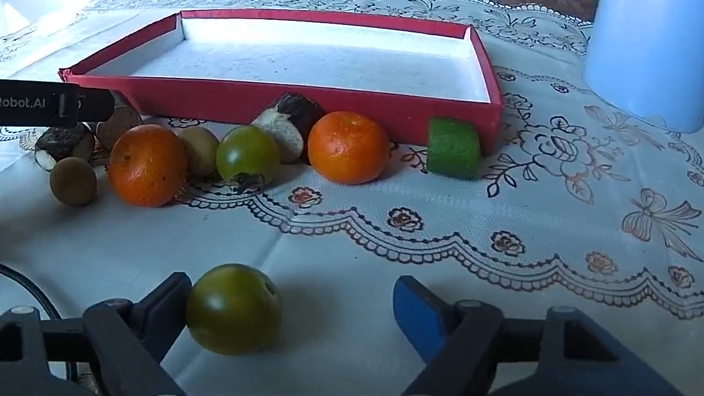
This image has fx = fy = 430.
Any idea how wide the orange at [349, 148] is in cm?
4.4
How far should the jaws open to grab the small green round fruit at [233, 305] in cm?
3.0
Taking depth into account, what's the distance between the shallow red-rimmed white box at [223, 64] and the orange at [349, 148] in cm?
21.6
Who's closer to the camera, the small green round fruit at [233, 305] or the shallow red-rimmed white box at [223, 64]?
small green round fruit
